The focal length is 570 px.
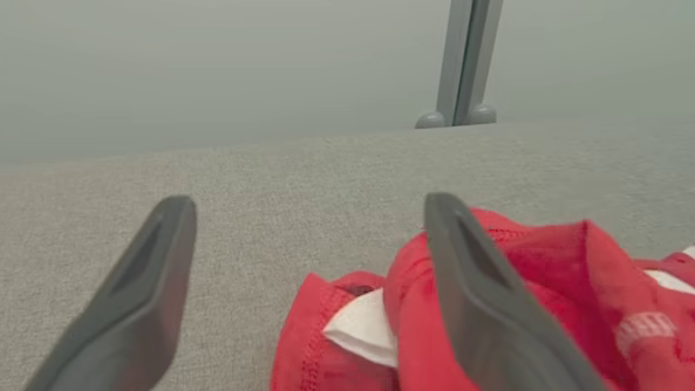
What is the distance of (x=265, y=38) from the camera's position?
0.646m

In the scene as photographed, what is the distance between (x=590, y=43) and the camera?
2.542 ft

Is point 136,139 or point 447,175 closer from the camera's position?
point 447,175

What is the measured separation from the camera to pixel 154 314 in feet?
0.260

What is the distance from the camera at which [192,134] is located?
2.242 feet

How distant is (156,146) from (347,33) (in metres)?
0.265

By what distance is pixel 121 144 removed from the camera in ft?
2.179

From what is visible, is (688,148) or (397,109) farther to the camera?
(397,109)

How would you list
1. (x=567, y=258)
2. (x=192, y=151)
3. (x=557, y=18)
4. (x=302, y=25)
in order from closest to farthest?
1. (x=567, y=258)
2. (x=192, y=151)
3. (x=302, y=25)
4. (x=557, y=18)

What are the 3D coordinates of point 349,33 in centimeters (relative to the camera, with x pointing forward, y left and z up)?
(67.2, -0.2, 19.2)

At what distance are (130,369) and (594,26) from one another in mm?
811

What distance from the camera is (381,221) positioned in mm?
321

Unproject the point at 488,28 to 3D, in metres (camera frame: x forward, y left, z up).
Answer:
(0.727, -0.177, 0.212)

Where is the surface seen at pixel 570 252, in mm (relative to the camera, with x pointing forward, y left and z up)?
(179, -68, -17)

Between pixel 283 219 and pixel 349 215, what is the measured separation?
38mm

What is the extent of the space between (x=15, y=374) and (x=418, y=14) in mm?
586

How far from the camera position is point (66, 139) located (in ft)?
2.112

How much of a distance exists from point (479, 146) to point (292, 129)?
0.353 meters

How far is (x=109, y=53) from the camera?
1.990ft

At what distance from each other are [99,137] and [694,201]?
58.6 centimetres

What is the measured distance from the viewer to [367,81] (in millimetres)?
713

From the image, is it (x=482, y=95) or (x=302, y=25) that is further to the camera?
(x=482, y=95)

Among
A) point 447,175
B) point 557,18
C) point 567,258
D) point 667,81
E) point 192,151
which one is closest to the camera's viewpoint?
point 567,258
